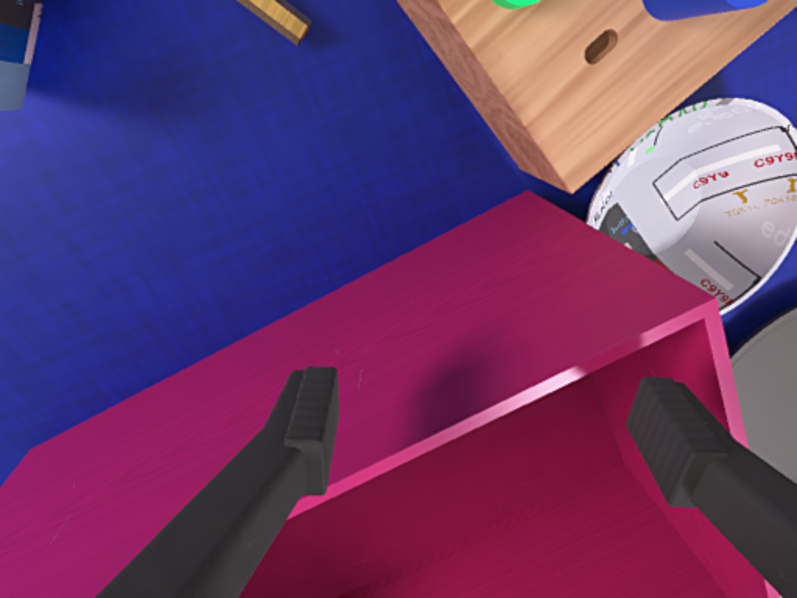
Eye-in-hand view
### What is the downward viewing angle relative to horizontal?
About 64°

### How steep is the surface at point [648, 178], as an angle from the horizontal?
About 0°

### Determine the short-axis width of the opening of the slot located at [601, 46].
About 0.6 cm

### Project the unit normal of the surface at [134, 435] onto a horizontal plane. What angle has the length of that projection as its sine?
About 90°

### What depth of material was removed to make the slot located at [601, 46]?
About 0.5 cm

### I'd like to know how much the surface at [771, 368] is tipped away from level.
About 0°

